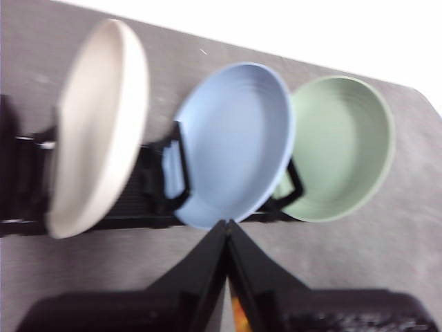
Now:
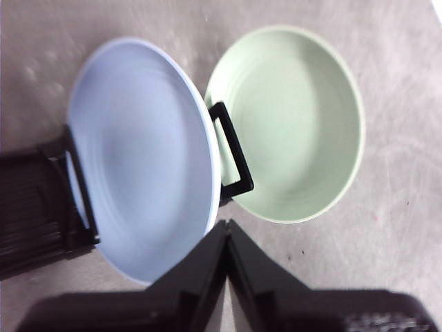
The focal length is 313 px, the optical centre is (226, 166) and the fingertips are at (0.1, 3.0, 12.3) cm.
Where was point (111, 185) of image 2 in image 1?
[198, 171]
